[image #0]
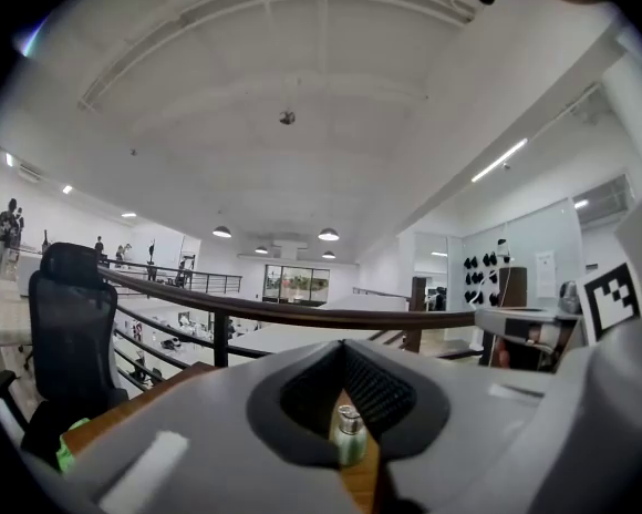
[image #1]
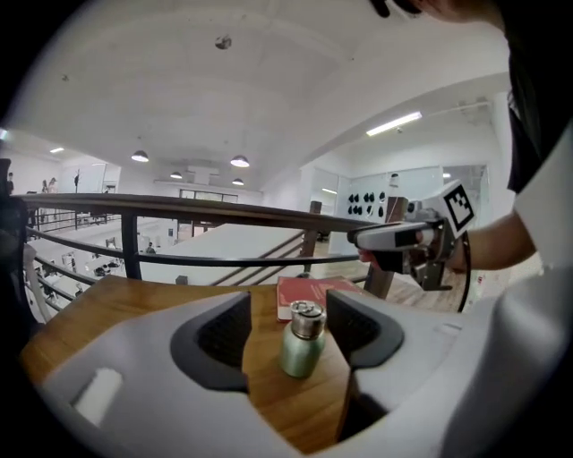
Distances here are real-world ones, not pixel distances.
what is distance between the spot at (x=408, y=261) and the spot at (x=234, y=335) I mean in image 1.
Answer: 0.8 feet
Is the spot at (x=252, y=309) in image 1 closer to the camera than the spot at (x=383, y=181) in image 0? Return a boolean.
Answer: true
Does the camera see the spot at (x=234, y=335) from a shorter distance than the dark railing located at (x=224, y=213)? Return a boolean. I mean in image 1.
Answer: true
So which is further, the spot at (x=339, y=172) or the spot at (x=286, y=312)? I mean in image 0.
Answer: the spot at (x=339, y=172)
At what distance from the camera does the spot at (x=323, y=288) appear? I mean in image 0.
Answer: 19.8 feet
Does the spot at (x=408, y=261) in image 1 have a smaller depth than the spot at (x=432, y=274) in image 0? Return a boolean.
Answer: true
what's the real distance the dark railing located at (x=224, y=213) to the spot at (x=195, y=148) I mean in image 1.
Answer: 18.1 feet
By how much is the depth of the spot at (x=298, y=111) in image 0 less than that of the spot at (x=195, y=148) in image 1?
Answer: 6.2 feet
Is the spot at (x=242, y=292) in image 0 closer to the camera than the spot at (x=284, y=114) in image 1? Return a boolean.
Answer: false
